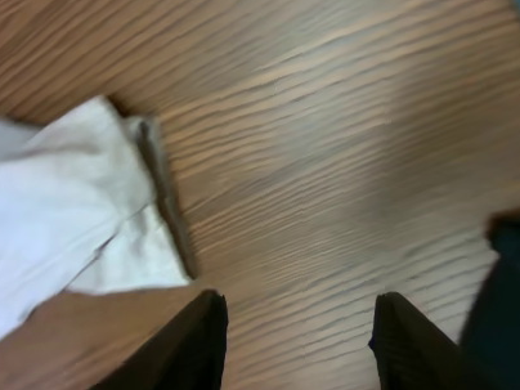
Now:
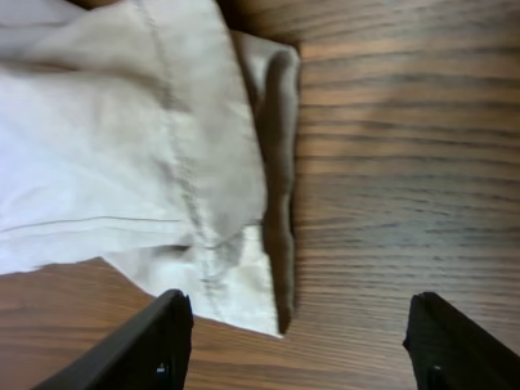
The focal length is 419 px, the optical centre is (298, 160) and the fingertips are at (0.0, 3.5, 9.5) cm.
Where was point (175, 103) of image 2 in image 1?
[98, 155]
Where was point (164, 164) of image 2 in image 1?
[95, 181]
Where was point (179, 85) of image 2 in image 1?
[99, 146]
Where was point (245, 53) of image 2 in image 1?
[129, 124]
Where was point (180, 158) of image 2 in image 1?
[103, 176]
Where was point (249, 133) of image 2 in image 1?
[137, 156]
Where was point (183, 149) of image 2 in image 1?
[103, 171]
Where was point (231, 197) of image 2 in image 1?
[133, 189]
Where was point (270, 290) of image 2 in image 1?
[171, 245]
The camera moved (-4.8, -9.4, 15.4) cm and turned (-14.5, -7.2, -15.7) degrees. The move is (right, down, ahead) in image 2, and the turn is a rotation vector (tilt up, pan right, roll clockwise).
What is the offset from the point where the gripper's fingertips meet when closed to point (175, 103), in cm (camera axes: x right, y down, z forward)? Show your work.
In image 1: (98, 155)
Lens distortion: small
With the camera's turn undone = (98, 155) rotated by (14.5, 7.2, 15.7) degrees = (174, 3)
Shift in y = 3 - 103 = -100 px
Pixels from centre = 3 - 160 = -157 px
Depth = (focal length * move down - pixels from centre * move ahead) / shift = (419 * (-9.4) - (-157) * 15.4) / (-100) = (-3938.6 - (-2417.8)) / (-100) = -1520.8 / (-100) = 15.2 cm
Right of the camera = (x - centre x) * depth / focal length = (175 - 298) * 15.2 / 419 = -4.5 cm
Down from the camera = (y - centre y) * depth / focal length = (103 - 160) * 15.2 / 419 = -2.1 cm
Offset = (right, down, depth) - fingertips = (-4.5, -2.1, 15.2) - (0.0, 3.5, 9.5) = (-4.5, -5.6, 5.7) cm
Would the fingertips close on that exact spot? no
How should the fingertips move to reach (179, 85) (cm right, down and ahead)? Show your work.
In image 1: (99, 146)
Lens distortion: small
With the camera's turn undone = (99, 146) rotated by (14.5, 7.2, 15.7) degrees = (176, -7)
Shift in y = -7 - 85 = -92 px
Pixels from centre = -7 - 160 = -167 px
Depth = (focal length * move down - pixels from centre * move ahead) / shift = (419 * (-9.4) - (-167) * 15.4) / (-92) = (-3938.6 - (-2571.8)) / (-92) = -1366.8 / (-92) = 14.9 cm
Right of the camera = (x - centre x) * depth / focal length = (179 - 298) * 14.9 / 419 = -4.2 cm
Down from the camera = (y - centre y) * depth / focal length = (85 - 160) * 14.9 / 419 = -2.7 cm
Offset = (right, down, depth) - fingertips = (-4.2, -2.7, 14.9) - (0.0, 3.5, 9.5) = (-4.2, -6.2, 5.4) cm
Would the fingertips close on that exact spot? no
